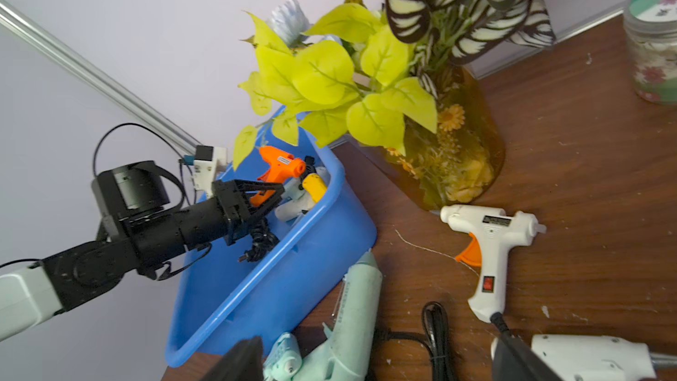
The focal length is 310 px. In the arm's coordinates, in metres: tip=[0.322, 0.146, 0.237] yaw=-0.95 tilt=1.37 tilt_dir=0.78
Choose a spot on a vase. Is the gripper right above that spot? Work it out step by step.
Vase: pixel (447, 169)
Going straight down, the gripper lands: below the image
Error right in the image ≈ -0.006 m
Error up in the image ≈ 0.236 m
Image right, in the arm's axes = (cos(yaw), sin(yaw)) = (cos(-0.95), sin(-0.95)) = (0.582, -0.813)
Image up, in the arm's axes = (-sin(yaw), cos(yaw)) = (0.813, 0.582)
Move = error right · image right + error up · image up = -0.006 · (0.582, -0.813) + 0.236 · (0.813, 0.582) = (0.188, 0.142) m
Target = tip + move = (0.322, 0.146) + (0.188, 0.142) = (0.510, 0.288) m
Length of the move = √(0.188² + 0.142²) = 0.236 m
Lined up (within 0.02 m)? 0.236 ≥ 0.02, so no
